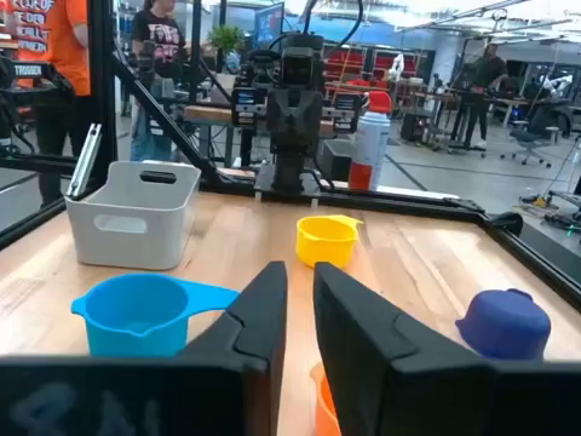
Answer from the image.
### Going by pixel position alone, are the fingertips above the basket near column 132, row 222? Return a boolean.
False.

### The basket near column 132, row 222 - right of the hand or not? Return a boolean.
False

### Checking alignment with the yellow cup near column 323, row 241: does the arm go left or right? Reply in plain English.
For alignment with the yellow cup near column 323, row 241, the direction of travel is right.

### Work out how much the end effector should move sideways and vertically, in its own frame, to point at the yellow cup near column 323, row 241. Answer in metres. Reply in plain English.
The in-plane displacement from the gripper axis to the yellow cup near column 323, row 241 amounts to 0.070 metres right and 0.147 metres down.

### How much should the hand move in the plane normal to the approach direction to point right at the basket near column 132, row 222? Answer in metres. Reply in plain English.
To line the gripper up with the basket near column 132, row 222 in its own frame, it should move 0.154 metres left and 0.107 metres down.

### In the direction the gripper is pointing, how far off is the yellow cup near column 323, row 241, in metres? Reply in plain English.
Counting only the direction the gripper points, the yellow cup near column 323, row 241 is ahead of the jaw tips by 0.348 metres.

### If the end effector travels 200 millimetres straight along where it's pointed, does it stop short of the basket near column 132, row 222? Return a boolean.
True

